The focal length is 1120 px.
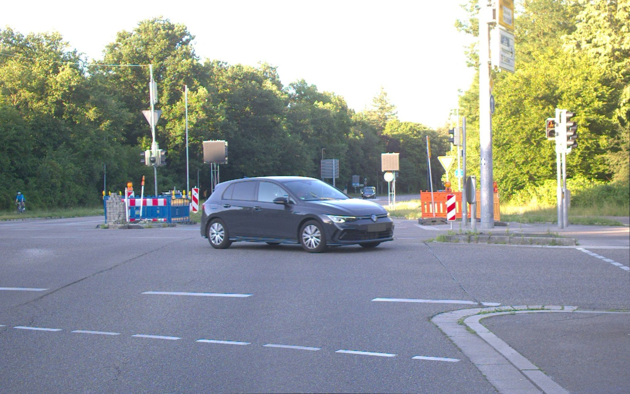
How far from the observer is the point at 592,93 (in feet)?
198

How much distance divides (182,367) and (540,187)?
52.5 metres

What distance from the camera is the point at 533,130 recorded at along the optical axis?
59.4 m

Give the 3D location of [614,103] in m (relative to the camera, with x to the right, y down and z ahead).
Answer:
(16.27, -4.78, 60.72)

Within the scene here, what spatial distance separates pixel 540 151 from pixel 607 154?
3.62 m

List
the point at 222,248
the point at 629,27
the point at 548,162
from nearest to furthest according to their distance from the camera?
the point at 222,248 < the point at 548,162 < the point at 629,27

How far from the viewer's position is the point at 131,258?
20538 millimetres

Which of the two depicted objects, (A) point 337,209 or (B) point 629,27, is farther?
(B) point 629,27

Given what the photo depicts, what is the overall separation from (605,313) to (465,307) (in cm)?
153

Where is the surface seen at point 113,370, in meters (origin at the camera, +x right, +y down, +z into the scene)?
(-1.56, 1.37, 8.78)

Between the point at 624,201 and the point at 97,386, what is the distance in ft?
142

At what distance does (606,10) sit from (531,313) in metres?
57.2

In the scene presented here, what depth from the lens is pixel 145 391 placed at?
7916 mm

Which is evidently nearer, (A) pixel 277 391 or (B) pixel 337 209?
(A) pixel 277 391

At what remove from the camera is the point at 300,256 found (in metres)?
20.0

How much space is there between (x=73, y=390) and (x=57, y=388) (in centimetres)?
17

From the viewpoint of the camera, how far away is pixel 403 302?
42.8ft

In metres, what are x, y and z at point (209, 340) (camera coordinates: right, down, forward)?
(-0.95, 1.35, 10.32)

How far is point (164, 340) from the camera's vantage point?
10318 millimetres

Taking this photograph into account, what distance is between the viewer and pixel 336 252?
68.9ft

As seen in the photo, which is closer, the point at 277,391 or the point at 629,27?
the point at 277,391

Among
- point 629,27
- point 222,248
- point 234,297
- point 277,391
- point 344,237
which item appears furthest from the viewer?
point 629,27

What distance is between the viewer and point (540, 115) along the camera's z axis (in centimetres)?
5970
